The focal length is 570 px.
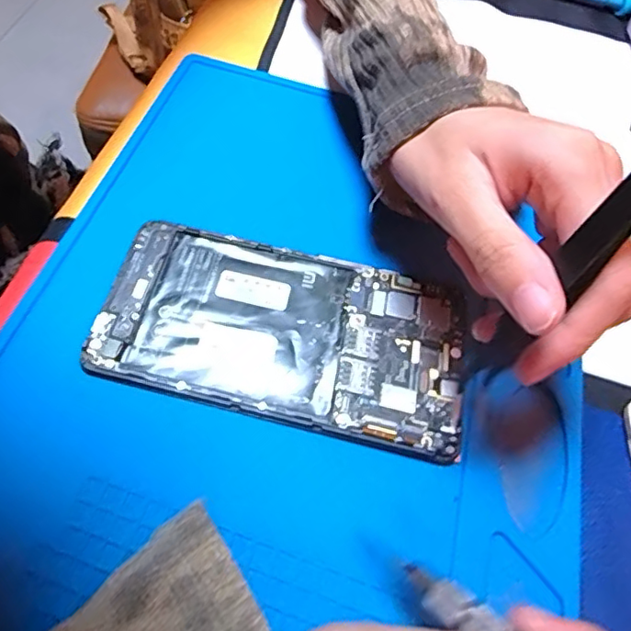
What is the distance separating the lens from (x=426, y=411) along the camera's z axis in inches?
8.98

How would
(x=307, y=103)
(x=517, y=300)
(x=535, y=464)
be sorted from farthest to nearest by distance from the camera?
(x=307, y=103) → (x=535, y=464) → (x=517, y=300)

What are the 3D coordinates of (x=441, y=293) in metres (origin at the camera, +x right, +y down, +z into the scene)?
(0.054, -0.011, 0.250)

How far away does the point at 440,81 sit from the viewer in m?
0.210

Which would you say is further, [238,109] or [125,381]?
[238,109]

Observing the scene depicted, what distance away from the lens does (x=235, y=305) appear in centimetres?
24.2

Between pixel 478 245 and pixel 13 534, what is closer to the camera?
pixel 478 245

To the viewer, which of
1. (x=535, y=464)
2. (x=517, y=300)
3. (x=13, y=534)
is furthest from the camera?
(x=535, y=464)

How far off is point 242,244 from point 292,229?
0.081 feet

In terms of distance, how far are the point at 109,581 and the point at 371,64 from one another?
0.211 meters

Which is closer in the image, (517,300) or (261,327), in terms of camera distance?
(517,300)

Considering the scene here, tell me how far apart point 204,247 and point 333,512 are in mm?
117

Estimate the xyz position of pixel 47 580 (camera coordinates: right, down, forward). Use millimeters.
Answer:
(-87, 83, 198)

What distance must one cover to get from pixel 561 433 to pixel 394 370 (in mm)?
68

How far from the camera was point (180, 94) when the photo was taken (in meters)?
0.300

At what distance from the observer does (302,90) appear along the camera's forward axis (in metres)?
0.304

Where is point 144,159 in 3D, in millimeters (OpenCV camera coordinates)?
(-88, -80, 277)

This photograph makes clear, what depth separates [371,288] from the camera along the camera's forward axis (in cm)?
24.9

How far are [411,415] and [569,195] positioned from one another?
0.100 meters

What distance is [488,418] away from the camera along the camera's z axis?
0.782ft

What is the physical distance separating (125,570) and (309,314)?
0.110 m

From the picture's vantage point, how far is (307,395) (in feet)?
0.750

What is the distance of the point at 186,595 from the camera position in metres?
0.165
